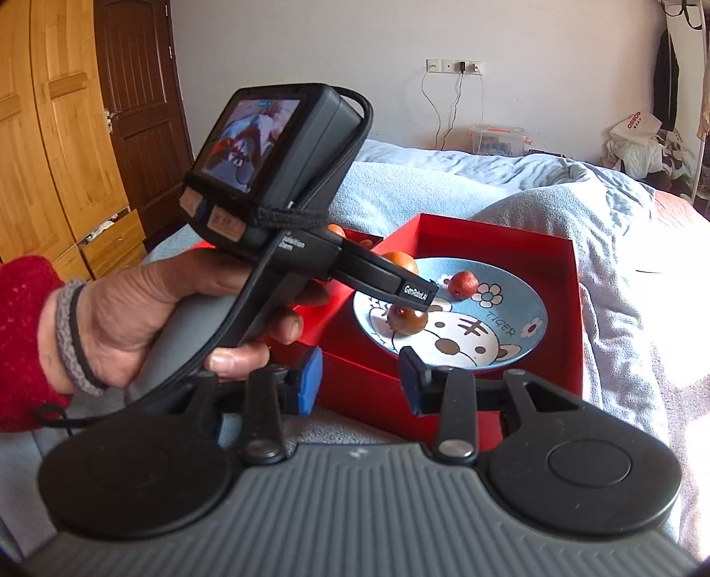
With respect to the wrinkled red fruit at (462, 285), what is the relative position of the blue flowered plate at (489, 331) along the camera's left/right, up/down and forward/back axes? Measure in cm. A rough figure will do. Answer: 2 to the right; 5 down; 5 back
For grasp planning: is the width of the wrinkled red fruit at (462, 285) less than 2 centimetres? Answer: nope
